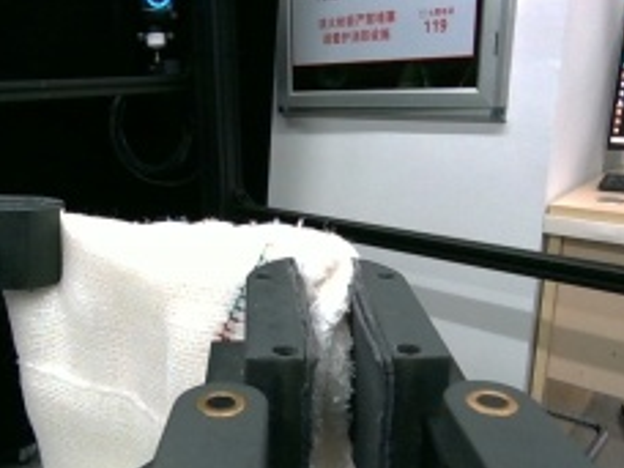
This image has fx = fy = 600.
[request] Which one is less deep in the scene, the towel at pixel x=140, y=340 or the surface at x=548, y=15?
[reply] It looks like the towel at pixel x=140, y=340 is nearer.
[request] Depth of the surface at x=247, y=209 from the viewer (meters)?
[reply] Roughly 1.47 m from the viewpoint.
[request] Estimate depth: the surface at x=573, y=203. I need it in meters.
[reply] I'd say 1.31 m.
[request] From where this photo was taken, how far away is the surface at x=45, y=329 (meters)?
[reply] 0.17 m from the camera.
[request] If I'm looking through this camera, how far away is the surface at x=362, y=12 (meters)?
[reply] The camera is 1.45 m from the surface at x=362, y=12.
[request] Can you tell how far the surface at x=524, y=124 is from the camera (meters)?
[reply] The camera is 1.30 m from the surface at x=524, y=124.
